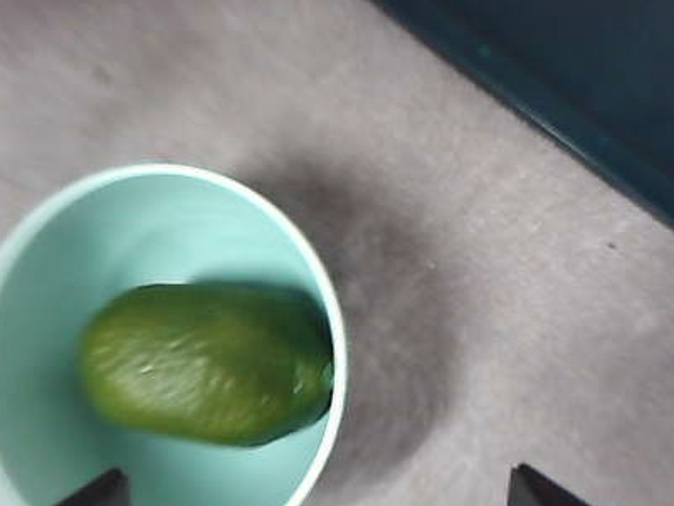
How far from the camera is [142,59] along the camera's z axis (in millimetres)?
295

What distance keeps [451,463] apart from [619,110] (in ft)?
0.41

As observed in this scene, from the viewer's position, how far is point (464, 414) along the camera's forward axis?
0.811ft

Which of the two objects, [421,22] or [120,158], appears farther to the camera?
[120,158]

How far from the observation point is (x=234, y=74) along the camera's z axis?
28.5 centimetres

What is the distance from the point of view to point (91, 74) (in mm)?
300

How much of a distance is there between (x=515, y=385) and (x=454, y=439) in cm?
2.6

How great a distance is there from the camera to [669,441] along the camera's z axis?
0.23m

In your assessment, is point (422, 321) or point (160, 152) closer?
point (422, 321)

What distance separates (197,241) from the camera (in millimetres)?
254

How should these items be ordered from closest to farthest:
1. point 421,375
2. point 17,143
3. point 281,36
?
point 421,375 → point 281,36 → point 17,143

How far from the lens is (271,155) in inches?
10.88

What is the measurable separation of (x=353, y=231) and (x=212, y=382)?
79 millimetres

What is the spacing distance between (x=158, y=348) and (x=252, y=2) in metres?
0.14

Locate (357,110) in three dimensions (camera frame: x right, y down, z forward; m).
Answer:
(0.007, -0.050, 0.271)

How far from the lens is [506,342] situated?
24.7 centimetres

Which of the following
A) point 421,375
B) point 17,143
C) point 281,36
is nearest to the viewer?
point 421,375

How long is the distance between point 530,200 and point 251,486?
0.425 feet

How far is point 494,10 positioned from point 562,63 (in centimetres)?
2.9

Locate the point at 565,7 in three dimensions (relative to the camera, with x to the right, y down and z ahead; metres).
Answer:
(0.074, -0.079, 0.255)

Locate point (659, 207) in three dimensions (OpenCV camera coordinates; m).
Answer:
(0.099, -0.014, 0.237)

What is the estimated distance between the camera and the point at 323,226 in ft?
0.88

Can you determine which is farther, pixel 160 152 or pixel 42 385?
pixel 160 152
